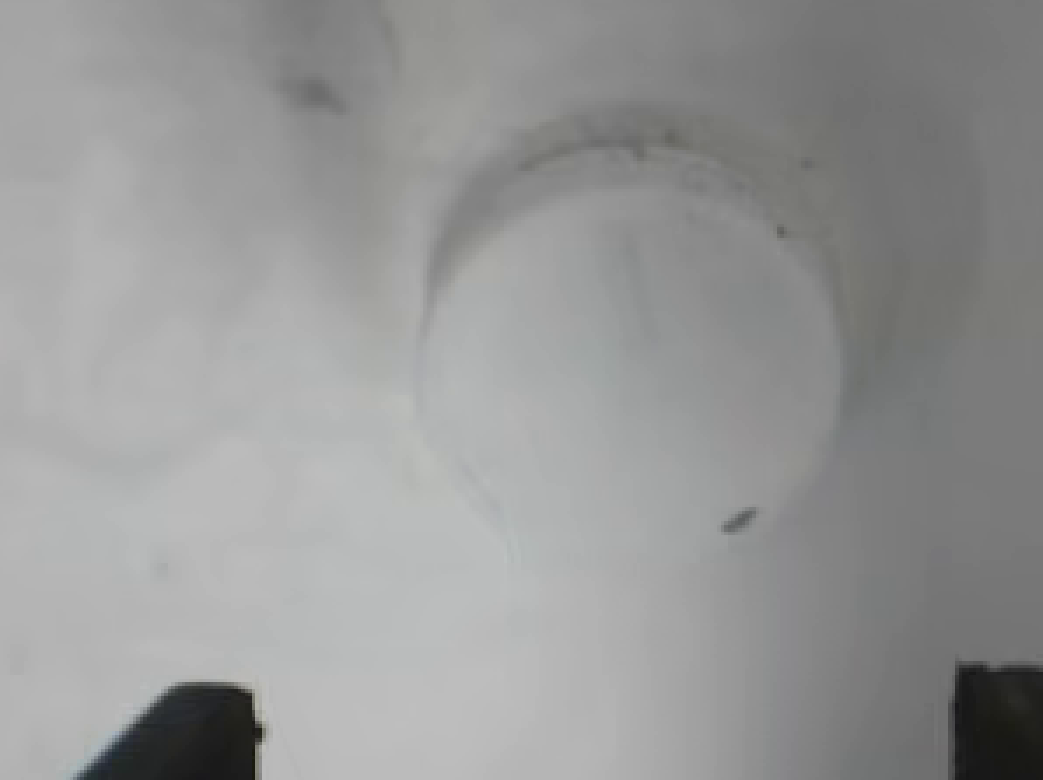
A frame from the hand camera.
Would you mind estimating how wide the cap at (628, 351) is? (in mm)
39 mm
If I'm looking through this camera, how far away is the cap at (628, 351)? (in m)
0.160 m
